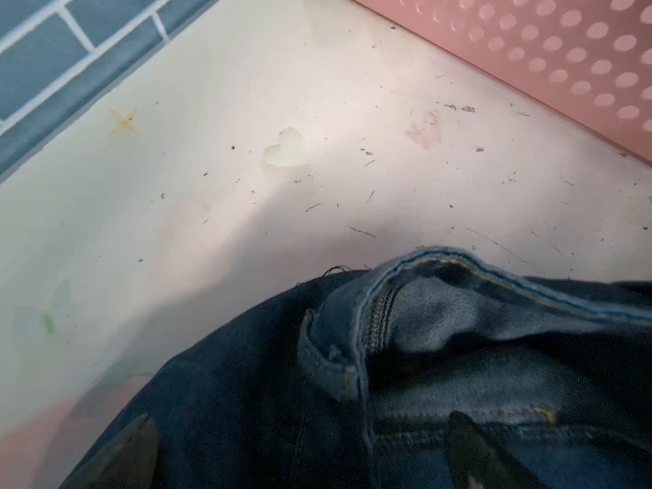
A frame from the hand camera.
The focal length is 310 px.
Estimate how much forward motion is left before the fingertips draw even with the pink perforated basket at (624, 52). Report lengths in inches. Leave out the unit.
5.3
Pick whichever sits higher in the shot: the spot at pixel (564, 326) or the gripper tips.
the spot at pixel (564, 326)
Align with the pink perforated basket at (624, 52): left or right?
right
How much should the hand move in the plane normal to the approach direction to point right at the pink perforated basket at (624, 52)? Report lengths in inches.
7.2 to the right, 4.0 up
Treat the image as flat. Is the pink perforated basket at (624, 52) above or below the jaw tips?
above
